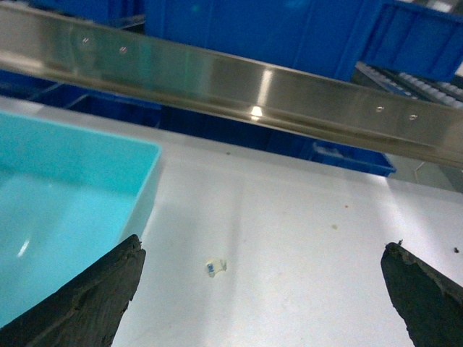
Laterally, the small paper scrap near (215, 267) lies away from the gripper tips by 0.039 m to the left.
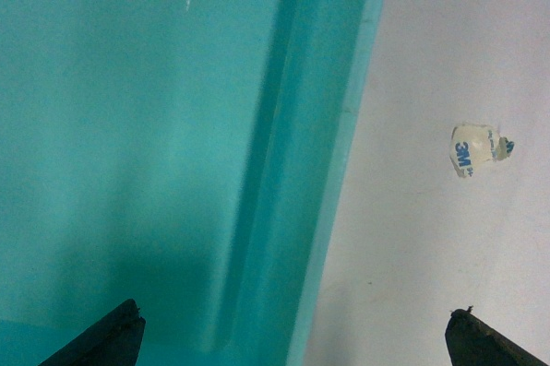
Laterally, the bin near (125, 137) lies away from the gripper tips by 0.075 m to the left.
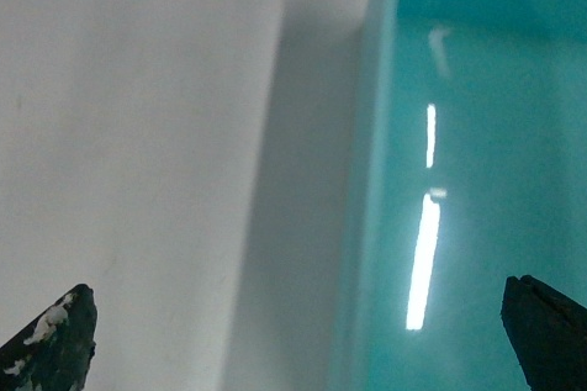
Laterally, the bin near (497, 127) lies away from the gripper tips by 0.101 m to the right.
